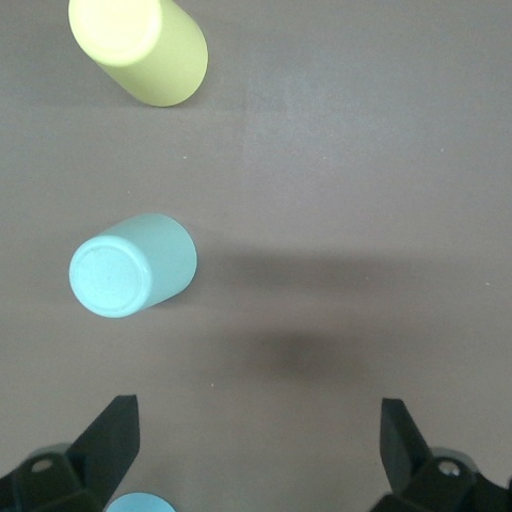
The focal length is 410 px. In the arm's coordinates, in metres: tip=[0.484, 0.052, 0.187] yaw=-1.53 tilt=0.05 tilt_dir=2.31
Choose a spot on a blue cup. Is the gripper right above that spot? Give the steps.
Blue cup: at (142, 261)
Spot straight below the gripper: (284, 294)
Gap right in the picture ≈ -0.088 m
Gap up in the picture ≈ 0.042 m
Picture right, in the arm's axes = (cos(yaw), sin(yaw)) = (cos(-1.53), sin(-1.53)) = (0.041, -0.999)
Picture up, in the arm's axes = (-sin(yaw), cos(yaw)) = (0.999, 0.041)
Move = gap right · picture right + gap up · picture up = -0.088 · (0.041, -0.999) + 0.042 · (0.999, 0.041) = (0.038, 0.090) m
Target = tip + move = (0.484, 0.052) + (0.038, 0.090) = (0.522, 0.142) m
Distance to move = √(0.038² + 0.090²) = 0.098 m
Lined up (within 0.02 m)? 0.098 ≥ 0.02, so no
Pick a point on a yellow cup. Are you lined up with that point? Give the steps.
Yellow cup: at (146, 43)
Spot straight below the gripper: (284, 294)
Gap right in the picture ≈ -0.078 m
Gap up in the picture ≈ 0.175 m
Picture right, in the arm's axes = (cos(yaw), sin(yaw)) = (cos(-1.53), sin(-1.53)) = (0.041, -0.999)
Picture up, in the arm's axes = (-sin(yaw), cos(yaw)) = (0.999, 0.041)
Move = gap right · picture right + gap up · picture up = -0.078 · (0.041, -0.999) + 0.175 · (0.999, 0.041) = (0.172, 0.085) m
Target = tip + move = (0.484, 0.052) + (0.172, 0.085) = (0.656, 0.137) m
Distance to move = √(0.172² + 0.085²) = 0.192 m
Lined up (within 0.02 m)? 0.192 ≥ 0.02, so no
